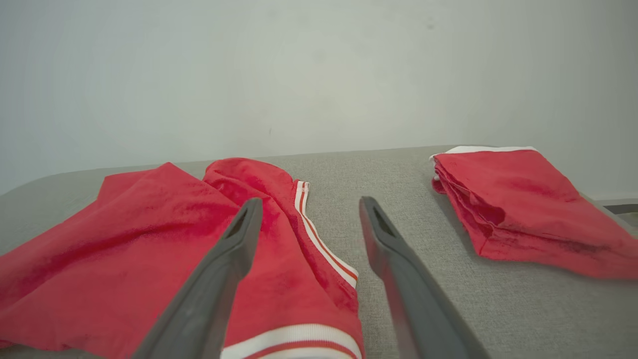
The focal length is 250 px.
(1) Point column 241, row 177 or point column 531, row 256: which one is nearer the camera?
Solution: That would be point column 531, row 256.
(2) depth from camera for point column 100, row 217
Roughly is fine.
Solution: Depth: 21 cm.
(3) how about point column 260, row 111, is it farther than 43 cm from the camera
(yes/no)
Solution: Yes.
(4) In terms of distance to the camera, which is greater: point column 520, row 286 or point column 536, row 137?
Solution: That's point column 536, row 137.
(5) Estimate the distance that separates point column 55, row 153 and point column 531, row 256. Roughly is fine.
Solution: That's roughly 107 cm.
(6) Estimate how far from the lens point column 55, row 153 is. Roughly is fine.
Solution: Looks like 66 cm.
